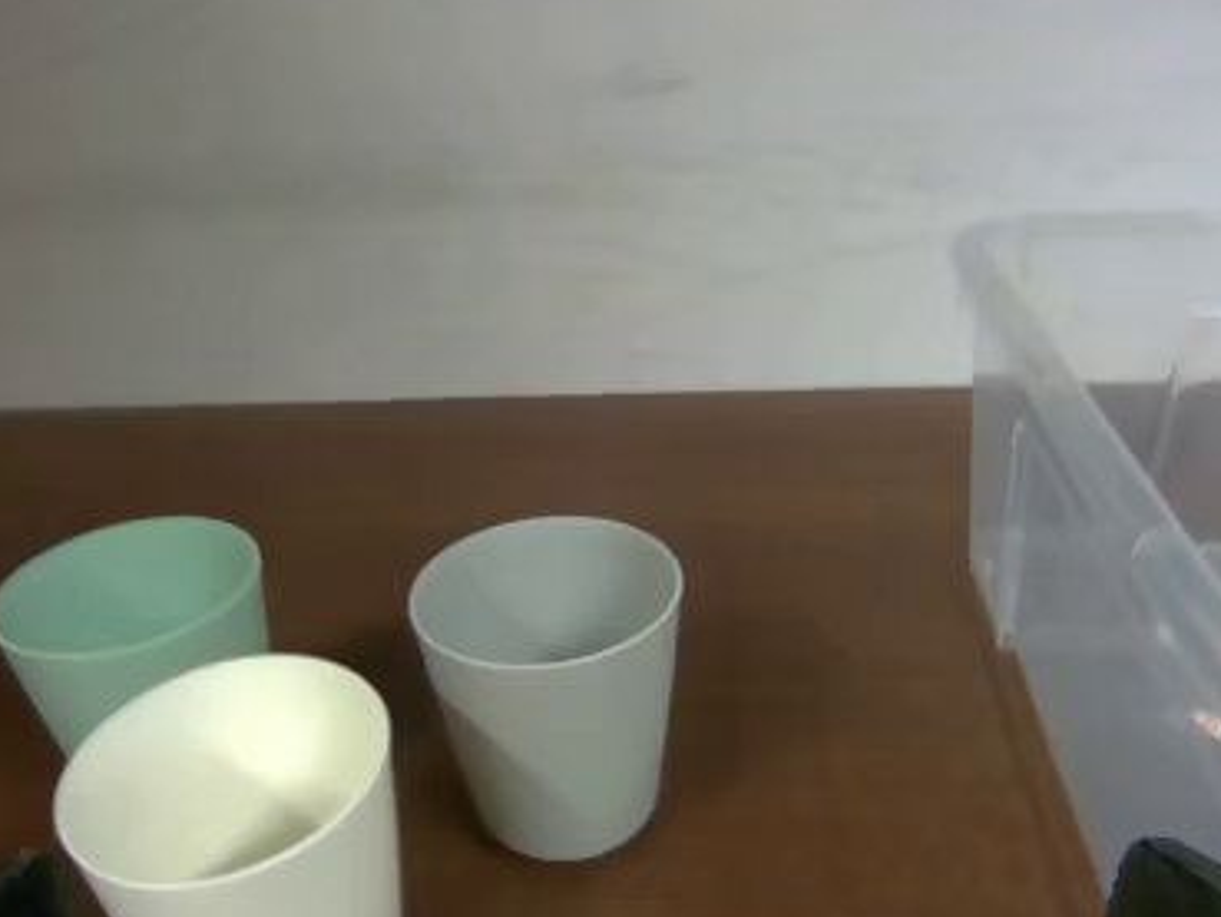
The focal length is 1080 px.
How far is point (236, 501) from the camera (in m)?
0.55
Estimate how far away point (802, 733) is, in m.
0.37
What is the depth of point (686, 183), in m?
0.57
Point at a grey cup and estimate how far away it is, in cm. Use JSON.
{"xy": [547, 600], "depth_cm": 34.5}
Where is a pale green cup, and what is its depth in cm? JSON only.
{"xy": [127, 604], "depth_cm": 35.6}
